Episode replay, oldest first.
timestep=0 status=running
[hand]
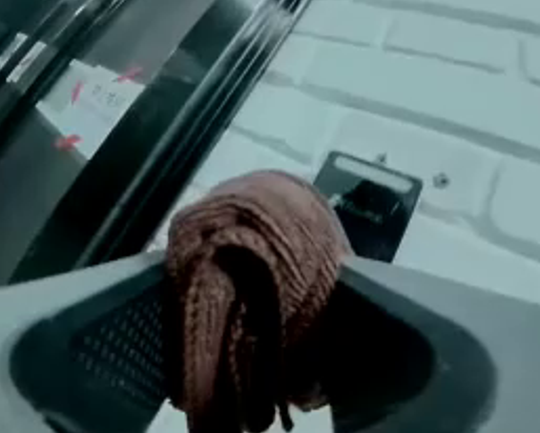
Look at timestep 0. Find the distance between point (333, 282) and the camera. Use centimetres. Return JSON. {"result_cm": 9.0}
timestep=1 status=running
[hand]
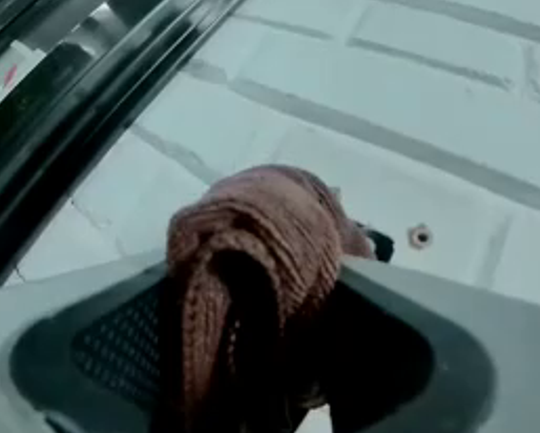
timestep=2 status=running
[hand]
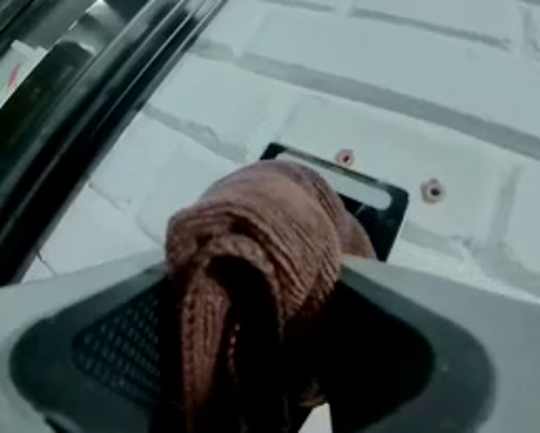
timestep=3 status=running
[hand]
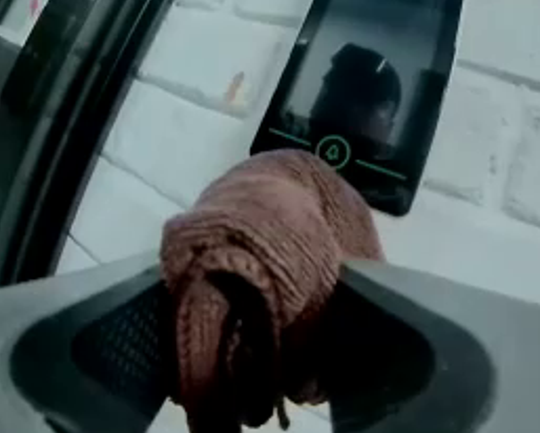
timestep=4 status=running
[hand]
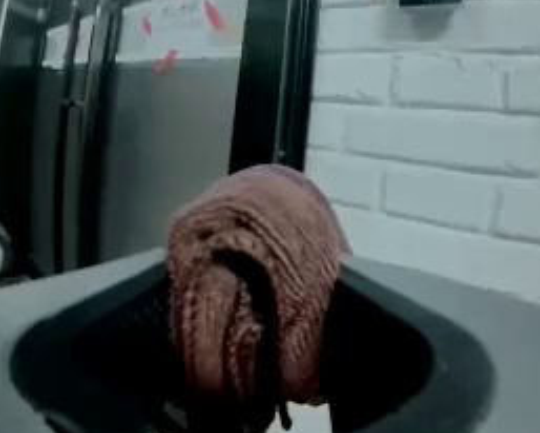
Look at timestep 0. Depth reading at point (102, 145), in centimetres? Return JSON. {"result_cm": 30.1}
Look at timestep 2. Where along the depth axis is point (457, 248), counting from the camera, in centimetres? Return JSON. {"result_cm": 14.6}
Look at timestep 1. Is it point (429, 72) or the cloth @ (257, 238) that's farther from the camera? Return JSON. {"result": "point (429, 72)"}
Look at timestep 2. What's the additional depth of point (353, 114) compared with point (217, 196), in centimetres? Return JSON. {"result_cm": 8.3}
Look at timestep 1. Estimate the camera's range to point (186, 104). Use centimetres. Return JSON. {"result_cm": 20.9}
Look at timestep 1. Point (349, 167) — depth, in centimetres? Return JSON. {"result_cm": 17.3}
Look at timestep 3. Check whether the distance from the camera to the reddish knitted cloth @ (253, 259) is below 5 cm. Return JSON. {"result": false}
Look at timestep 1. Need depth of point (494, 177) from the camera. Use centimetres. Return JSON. {"result_cm": 15.3}
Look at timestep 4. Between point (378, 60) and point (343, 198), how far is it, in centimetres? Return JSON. {"result_cm": 18.0}
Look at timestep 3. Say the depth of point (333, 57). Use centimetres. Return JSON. {"result_cm": 12.7}
